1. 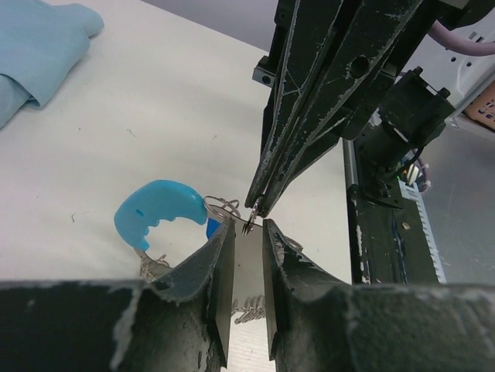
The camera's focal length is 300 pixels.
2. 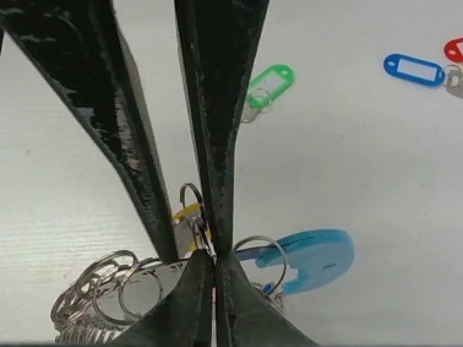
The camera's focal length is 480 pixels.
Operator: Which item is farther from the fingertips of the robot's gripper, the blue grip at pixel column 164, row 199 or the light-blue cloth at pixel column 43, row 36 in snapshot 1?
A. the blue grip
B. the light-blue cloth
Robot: B.
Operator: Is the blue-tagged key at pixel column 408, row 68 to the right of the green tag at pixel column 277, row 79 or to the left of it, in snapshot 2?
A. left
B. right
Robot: B.
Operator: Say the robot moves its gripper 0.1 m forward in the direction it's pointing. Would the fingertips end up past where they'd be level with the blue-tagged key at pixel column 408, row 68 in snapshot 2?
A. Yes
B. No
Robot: B.
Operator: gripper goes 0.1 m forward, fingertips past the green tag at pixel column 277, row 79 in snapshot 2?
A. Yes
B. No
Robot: B.
